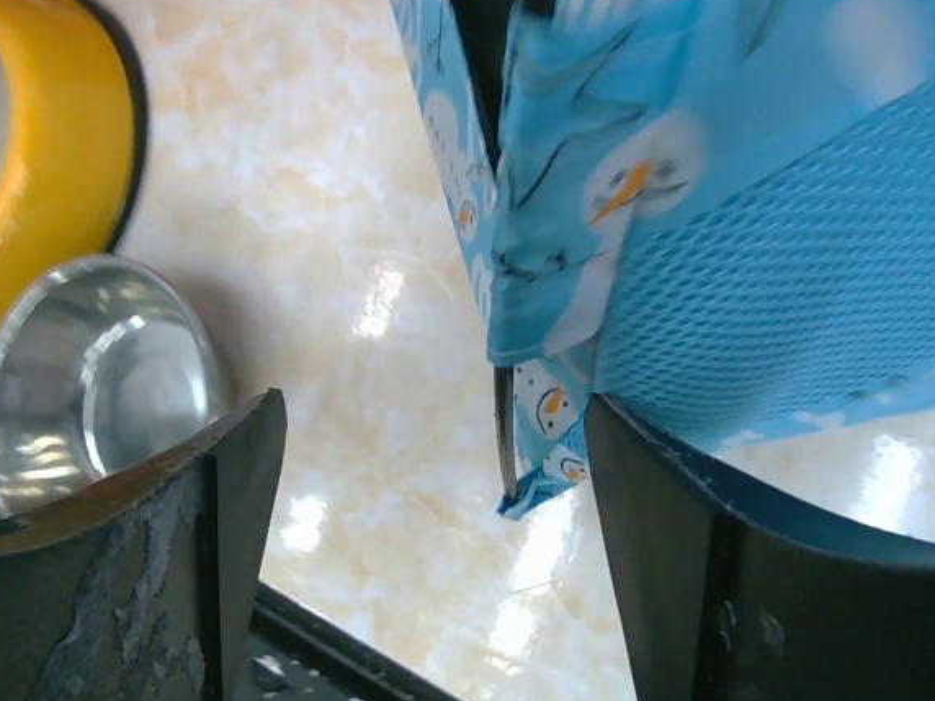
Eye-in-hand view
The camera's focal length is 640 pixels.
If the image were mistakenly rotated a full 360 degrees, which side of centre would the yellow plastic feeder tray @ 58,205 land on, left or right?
left

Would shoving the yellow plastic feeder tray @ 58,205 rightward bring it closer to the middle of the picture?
yes

